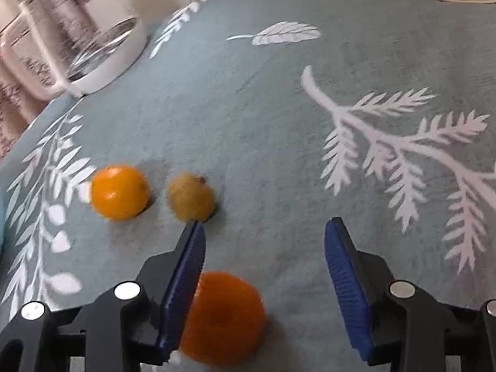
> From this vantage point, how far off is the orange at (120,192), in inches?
7.6 inches
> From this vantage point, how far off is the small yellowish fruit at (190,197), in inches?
6.8 inches
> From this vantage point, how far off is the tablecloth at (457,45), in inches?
7.6 inches
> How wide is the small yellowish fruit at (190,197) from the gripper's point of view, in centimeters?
2.6 centimeters
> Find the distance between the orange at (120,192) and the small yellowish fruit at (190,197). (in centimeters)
5.6 centimeters
